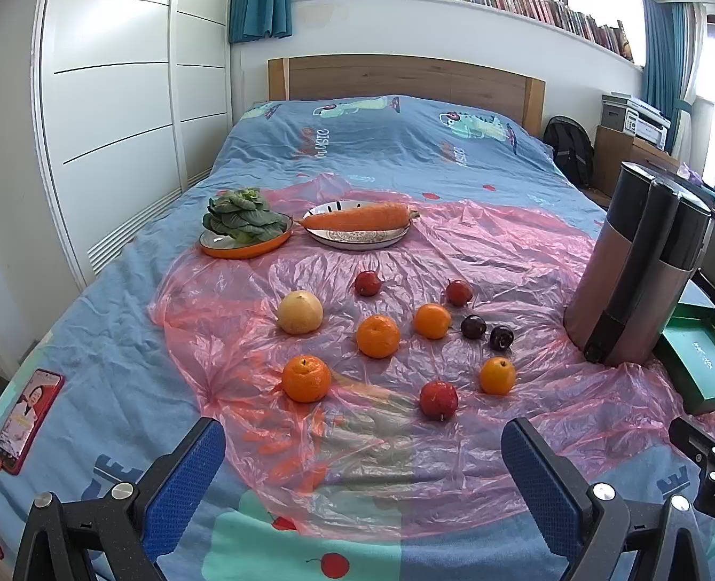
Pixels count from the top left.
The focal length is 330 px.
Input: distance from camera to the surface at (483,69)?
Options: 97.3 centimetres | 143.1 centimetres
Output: 143.1 centimetres
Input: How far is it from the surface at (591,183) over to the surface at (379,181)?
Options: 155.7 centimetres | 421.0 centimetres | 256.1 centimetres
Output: 155.7 centimetres
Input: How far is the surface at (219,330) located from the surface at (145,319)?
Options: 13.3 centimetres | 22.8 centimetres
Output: 13.3 centimetres
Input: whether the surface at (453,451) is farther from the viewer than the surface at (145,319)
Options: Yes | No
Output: No
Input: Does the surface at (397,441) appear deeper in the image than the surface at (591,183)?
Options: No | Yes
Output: No
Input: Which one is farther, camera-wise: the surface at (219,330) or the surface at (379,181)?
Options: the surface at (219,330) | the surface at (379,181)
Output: the surface at (379,181)
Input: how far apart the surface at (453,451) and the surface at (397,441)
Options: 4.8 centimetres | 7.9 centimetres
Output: 4.8 centimetres
